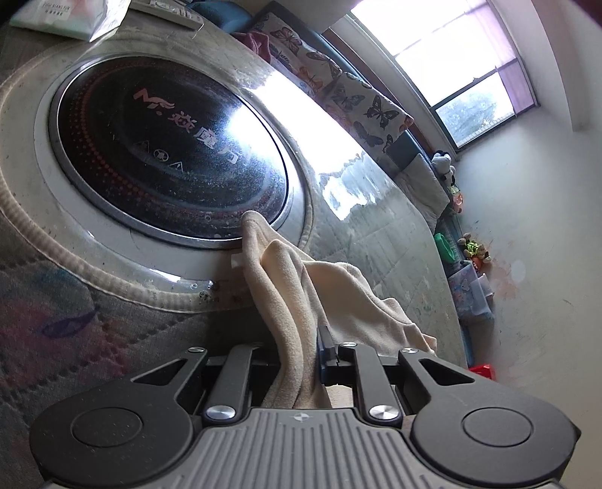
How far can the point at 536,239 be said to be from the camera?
5.692 feet

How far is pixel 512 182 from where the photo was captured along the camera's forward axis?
2.09 meters

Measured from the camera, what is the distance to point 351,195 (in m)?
0.38

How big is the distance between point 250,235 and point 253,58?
406 mm

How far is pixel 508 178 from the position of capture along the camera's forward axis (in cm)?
213.9

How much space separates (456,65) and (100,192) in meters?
3.15

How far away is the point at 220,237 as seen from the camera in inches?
7.02

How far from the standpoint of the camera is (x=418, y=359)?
8.9 cm

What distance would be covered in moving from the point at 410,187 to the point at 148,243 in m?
2.21

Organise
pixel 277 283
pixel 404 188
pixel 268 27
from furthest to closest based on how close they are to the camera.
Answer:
pixel 404 188 > pixel 268 27 > pixel 277 283

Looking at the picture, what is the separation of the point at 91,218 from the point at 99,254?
22 mm

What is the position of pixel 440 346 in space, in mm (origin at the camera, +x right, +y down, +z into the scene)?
(216, 128, 389)

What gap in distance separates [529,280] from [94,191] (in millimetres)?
2489

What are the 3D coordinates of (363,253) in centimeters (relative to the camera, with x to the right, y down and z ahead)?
(7.0, -1.3, 31.6)

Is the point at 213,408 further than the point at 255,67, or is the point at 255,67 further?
the point at 255,67

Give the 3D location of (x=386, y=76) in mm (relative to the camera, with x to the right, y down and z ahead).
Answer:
(773, -1734, 2063)

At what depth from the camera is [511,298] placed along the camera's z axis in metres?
1.76

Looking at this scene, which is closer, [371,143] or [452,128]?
[371,143]

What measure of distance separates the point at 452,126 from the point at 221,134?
321.3cm

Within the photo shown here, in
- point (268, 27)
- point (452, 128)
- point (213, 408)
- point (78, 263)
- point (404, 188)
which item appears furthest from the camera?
point (452, 128)

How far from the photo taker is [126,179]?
0.14 meters

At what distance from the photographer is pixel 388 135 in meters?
1.74

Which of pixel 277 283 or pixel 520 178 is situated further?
pixel 520 178
